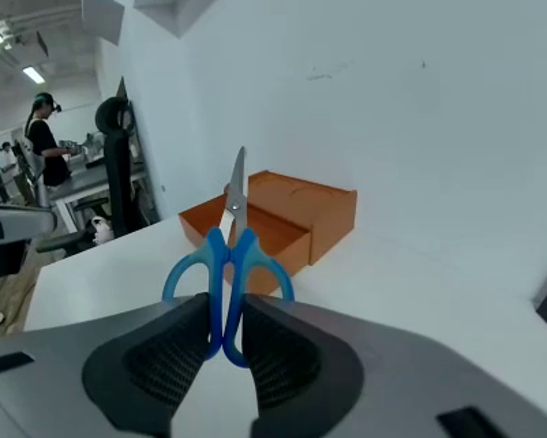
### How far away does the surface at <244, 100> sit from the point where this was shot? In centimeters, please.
~51.9 centimeters

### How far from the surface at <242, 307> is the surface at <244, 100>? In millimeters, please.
~563 millimeters

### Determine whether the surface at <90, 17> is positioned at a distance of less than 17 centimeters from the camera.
no

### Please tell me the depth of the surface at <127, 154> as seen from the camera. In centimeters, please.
~85.8 centimeters

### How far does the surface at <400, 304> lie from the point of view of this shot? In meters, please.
~0.275 meters

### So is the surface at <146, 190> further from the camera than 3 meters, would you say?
no

